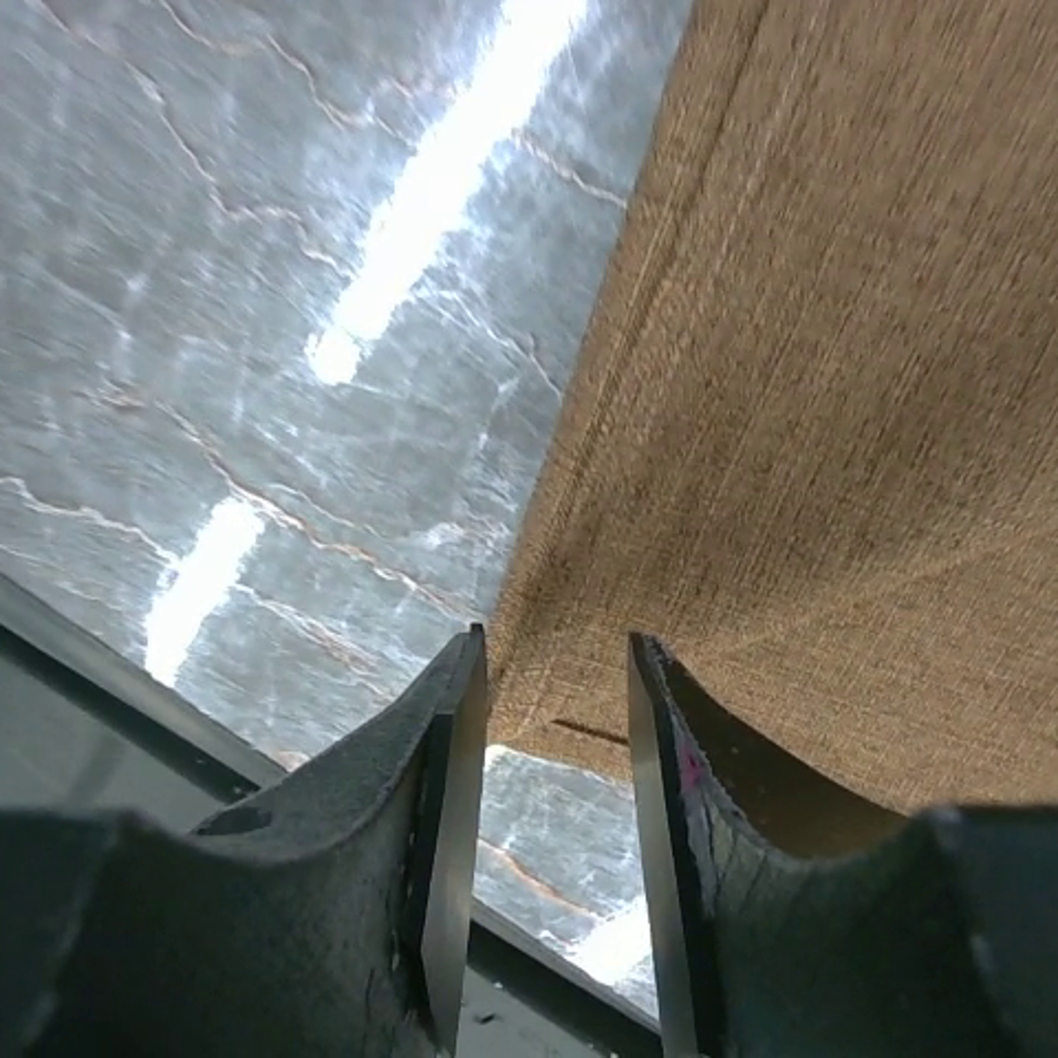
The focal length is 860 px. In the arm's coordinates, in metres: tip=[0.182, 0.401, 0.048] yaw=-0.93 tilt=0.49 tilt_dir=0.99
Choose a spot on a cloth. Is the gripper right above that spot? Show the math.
Cloth: pixel (915, 439)
Spot straight below the gripper: (577, 588)
Offset right in the image ~ 0.059 m
Offset up in the image ~ 0.034 m
Image right, in the arm's axes = (cos(yaw), sin(yaw)) = (cos(-0.93), sin(-0.93)) = (0.598, -0.802)
Image up, in the arm's axes = (-sin(yaw), cos(yaw)) = (0.802, 0.598)
Move = offset right * image right + offset up * image up = 0.059 * (0.598, -0.802) + 0.034 * (0.802, 0.598) = (0.063, -0.027) m
Goal = tip + move = (0.182, 0.401) + (0.063, -0.027) = (0.245, 0.374) m
Length of the move = sqrt(0.063**2 + (-0.027)**2) = 0.069 m
Lined up (within 0.02 m)? 0.069 >= 0.02, so no
